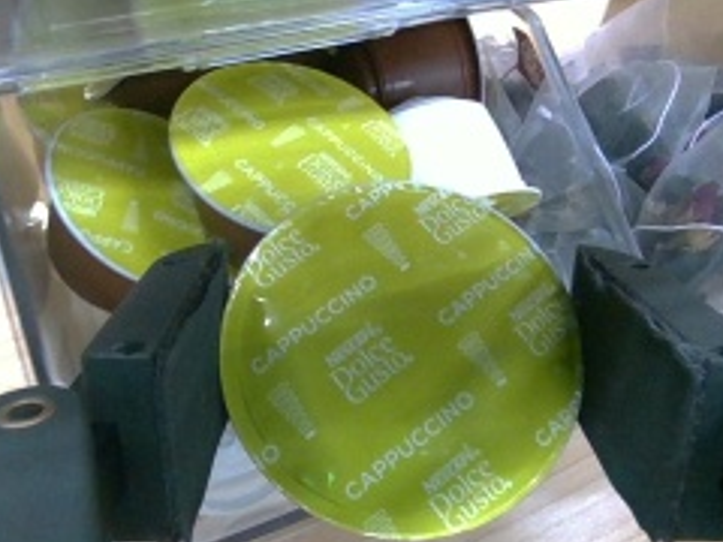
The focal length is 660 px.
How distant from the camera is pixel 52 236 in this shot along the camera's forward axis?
0.15 m

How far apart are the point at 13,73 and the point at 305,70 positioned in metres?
0.07

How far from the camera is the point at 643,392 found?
0.08 meters

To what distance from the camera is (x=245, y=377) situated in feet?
0.27

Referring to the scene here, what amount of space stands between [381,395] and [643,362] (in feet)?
0.11

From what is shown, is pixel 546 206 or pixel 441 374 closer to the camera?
pixel 441 374

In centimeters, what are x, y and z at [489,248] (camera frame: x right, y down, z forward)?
(1.8, -0.3, 9.1)

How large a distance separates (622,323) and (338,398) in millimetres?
38

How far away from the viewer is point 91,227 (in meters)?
0.14

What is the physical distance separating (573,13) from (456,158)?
308 millimetres

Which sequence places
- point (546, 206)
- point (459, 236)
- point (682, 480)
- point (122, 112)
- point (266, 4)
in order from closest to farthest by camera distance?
1. point (682, 480)
2. point (459, 236)
3. point (266, 4)
4. point (122, 112)
5. point (546, 206)

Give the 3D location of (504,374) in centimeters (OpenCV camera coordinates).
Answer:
(1.9, 1.4, 8.6)

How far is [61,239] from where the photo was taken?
143mm

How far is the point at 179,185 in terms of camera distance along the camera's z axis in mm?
160

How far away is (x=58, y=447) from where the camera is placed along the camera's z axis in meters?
0.06

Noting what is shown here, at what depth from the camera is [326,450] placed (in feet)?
0.27

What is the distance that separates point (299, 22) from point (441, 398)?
8.4cm

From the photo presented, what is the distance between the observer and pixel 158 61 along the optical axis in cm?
12.2

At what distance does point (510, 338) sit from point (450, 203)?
21mm

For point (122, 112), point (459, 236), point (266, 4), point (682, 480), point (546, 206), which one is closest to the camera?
point (682, 480)

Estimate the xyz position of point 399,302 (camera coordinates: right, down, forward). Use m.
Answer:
(0.005, 0.004, 0.087)

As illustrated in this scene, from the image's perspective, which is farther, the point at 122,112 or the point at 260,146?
the point at 122,112

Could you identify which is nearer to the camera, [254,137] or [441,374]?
[441,374]
